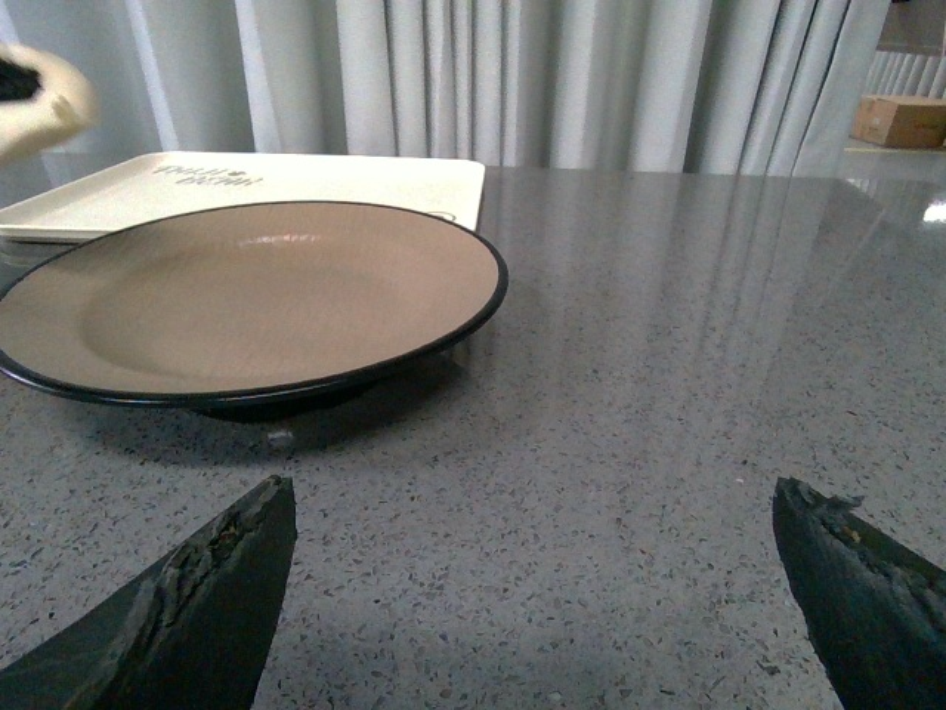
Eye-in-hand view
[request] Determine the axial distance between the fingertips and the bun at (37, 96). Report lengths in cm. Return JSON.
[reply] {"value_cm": 23}
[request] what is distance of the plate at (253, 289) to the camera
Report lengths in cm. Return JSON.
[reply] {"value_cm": 33}
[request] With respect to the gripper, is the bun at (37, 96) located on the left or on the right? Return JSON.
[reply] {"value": "left"}
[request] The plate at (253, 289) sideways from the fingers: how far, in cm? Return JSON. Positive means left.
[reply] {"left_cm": 13}
